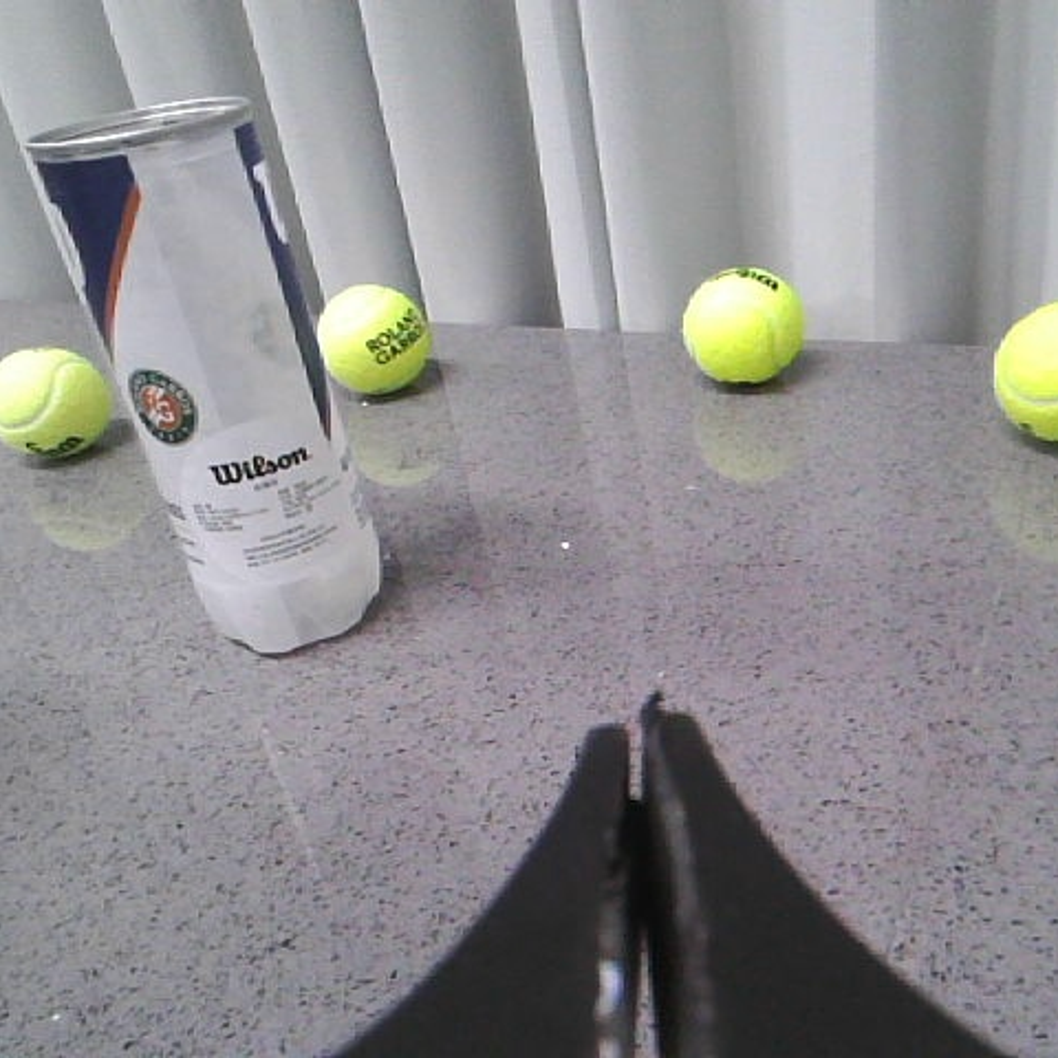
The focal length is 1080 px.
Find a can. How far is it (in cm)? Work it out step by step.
Position in the image: (168, 221)
Opposite edges: (125, 403), (315, 347)
Apparent span = √((315 − 125)² + (403 − 347)²) = 198 px
Real span ≈ 6.7 cm
Depth = focal length × real span / apparent span = 1080 × 6.7 / 198 = 36.5 cm
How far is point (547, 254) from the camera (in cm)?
75.1
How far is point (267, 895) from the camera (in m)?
0.33
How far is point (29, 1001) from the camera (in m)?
0.31
